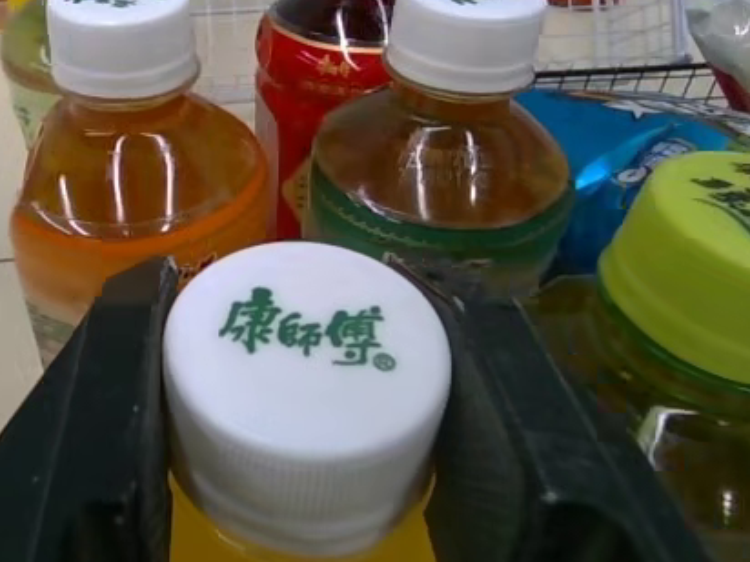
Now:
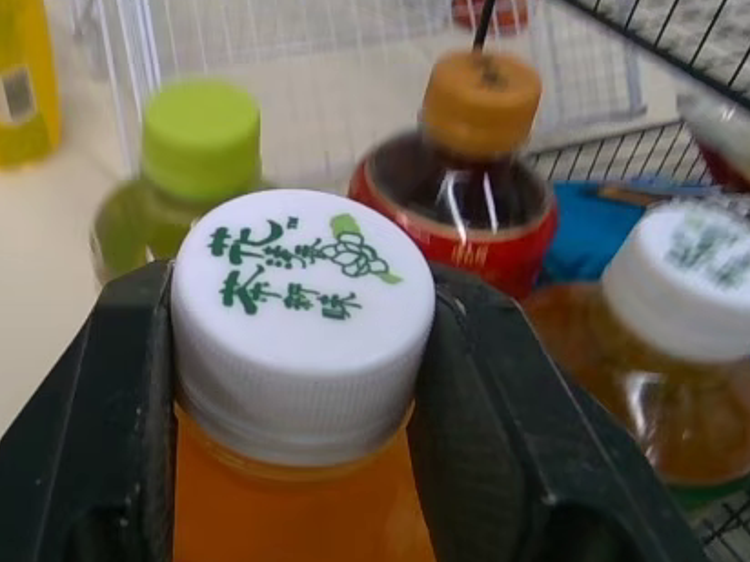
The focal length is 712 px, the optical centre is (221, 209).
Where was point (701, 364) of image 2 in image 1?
[460, 108]
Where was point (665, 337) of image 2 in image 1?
[419, 72]
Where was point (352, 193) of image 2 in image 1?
[264, 32]
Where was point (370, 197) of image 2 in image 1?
[268, 25]
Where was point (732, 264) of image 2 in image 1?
out of view
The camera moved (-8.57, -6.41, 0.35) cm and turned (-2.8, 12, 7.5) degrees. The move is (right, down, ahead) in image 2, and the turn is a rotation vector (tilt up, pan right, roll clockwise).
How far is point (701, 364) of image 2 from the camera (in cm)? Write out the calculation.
Same point in image 1: (460, 108)
Lens distortion: too large to triangulate
Depth ≈ 14.5 cm
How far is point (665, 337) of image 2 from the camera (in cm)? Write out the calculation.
Same point in image 1: (419, 72)
Lens distortion: too large to triangulate
Depth ≈ 14.3 cm
